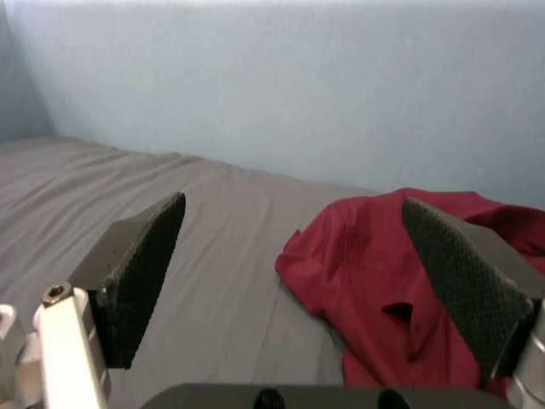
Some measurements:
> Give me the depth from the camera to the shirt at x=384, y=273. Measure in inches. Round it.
14in
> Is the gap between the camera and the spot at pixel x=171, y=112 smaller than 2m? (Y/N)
Y
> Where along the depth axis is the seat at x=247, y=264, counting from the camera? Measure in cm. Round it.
44cm
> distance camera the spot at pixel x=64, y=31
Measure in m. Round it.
0.85m
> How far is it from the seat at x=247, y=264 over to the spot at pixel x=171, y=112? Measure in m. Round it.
0.56m
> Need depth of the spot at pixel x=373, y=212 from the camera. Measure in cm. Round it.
41cm
